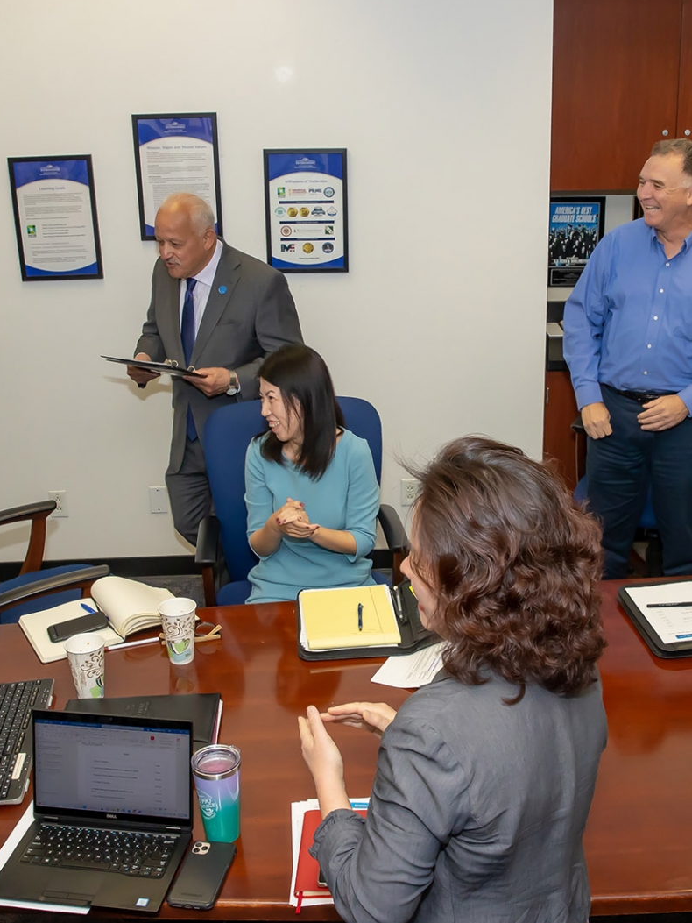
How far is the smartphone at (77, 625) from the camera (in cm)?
225.4
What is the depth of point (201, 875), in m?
1.51
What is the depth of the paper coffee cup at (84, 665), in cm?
194.6
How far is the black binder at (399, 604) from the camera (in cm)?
217.0
